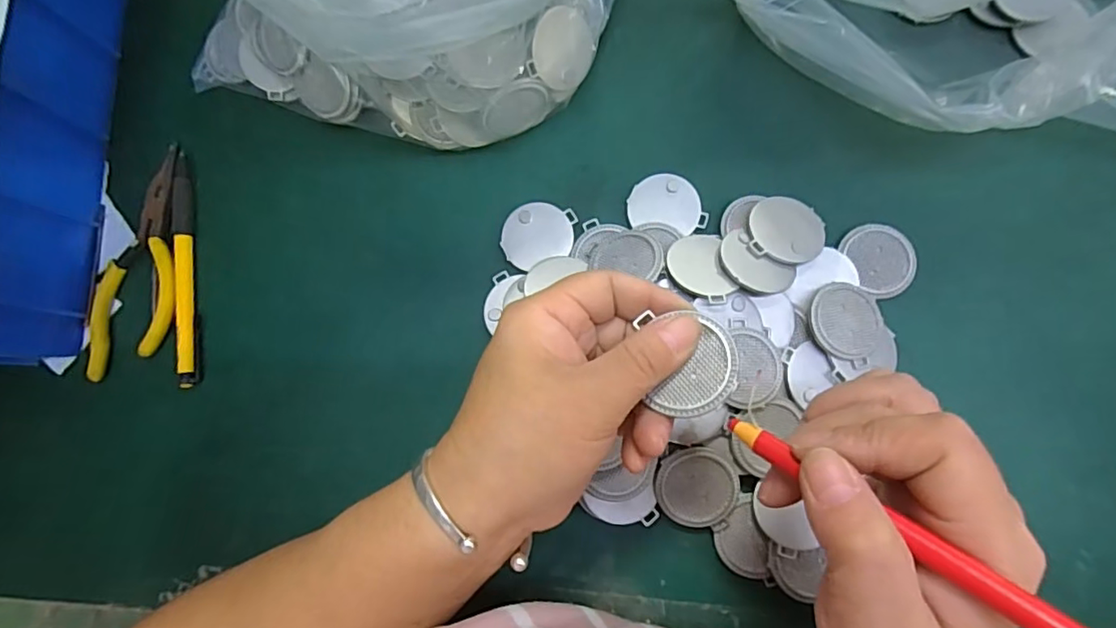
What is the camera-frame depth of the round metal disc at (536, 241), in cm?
31.9
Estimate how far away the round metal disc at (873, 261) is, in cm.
30.5
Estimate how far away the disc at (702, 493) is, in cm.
28.4
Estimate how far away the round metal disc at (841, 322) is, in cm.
29.5
